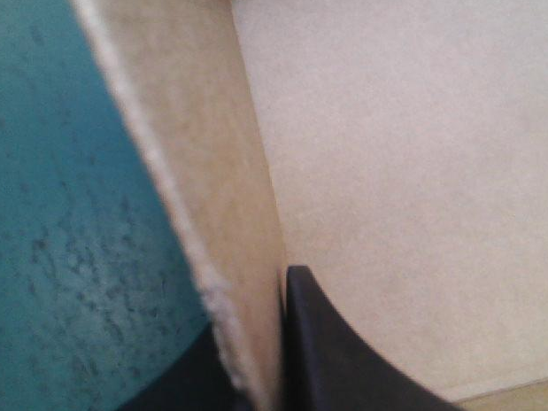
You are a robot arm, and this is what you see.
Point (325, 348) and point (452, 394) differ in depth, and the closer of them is point (325, 348).
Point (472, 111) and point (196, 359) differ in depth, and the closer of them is point (196, 359).
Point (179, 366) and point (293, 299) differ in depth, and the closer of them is point (179, 366).
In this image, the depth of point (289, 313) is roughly 10.1 centimetres.
